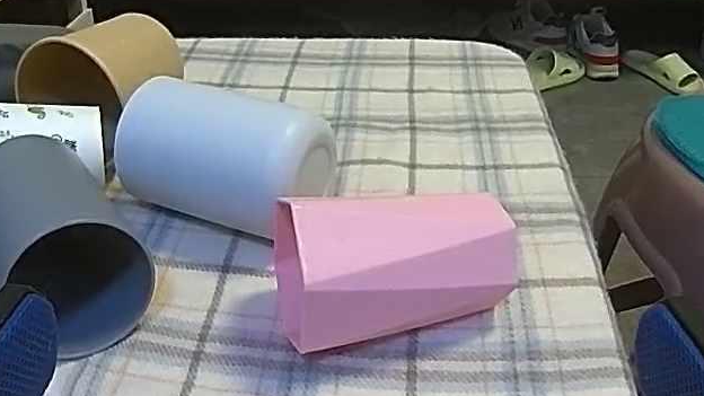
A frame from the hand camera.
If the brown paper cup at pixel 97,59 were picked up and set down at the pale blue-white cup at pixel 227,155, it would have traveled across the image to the right.
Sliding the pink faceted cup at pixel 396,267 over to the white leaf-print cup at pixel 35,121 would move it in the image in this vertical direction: up.
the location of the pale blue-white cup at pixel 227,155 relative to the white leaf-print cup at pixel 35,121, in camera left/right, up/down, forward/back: 115 millimetres to the right, 14 millimetres down and 25 millimetres back
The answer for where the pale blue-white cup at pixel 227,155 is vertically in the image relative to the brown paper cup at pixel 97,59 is down.
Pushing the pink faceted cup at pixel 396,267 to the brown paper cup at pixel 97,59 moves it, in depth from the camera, farther
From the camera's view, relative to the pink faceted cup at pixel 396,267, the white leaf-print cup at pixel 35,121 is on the left.
